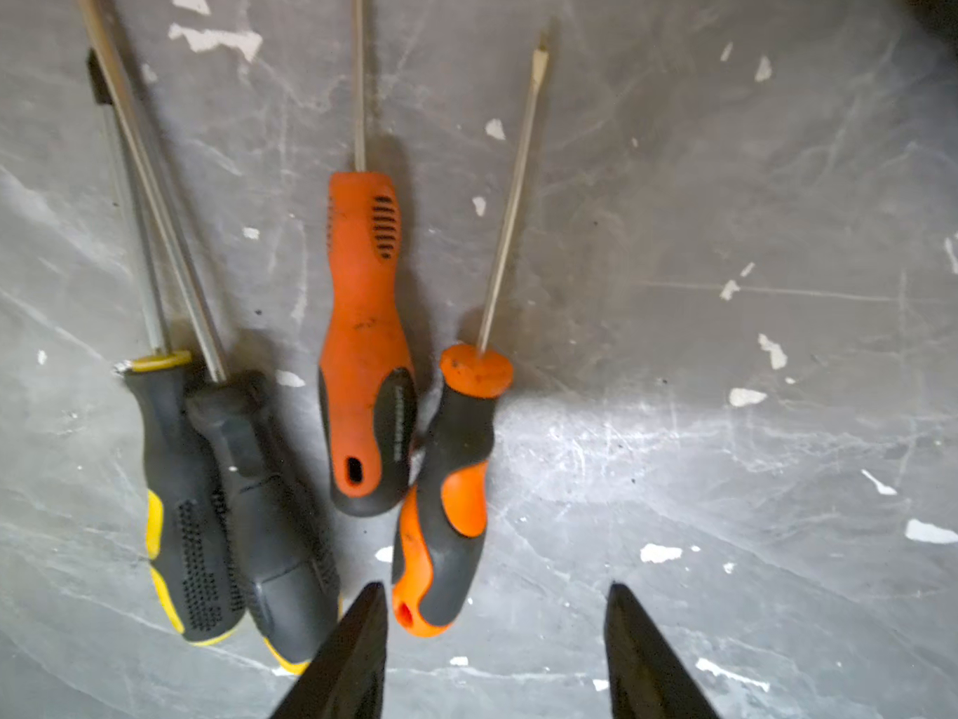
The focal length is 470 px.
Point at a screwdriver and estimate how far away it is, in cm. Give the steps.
Position in the image: (442, 516)
Edge pixels: (419, 635), (538, 41)
Size in pixels = sqrt((538 - 419)**2 + (635 - 41)**2) = 606 px
Physical size ~ 15.9 cm
Distance = focal length * physical size / size in pixels = 470 * 15.9 / 606 = 12.3 cm
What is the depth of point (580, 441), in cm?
14.6
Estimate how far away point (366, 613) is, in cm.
8.3
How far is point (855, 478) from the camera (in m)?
0.14
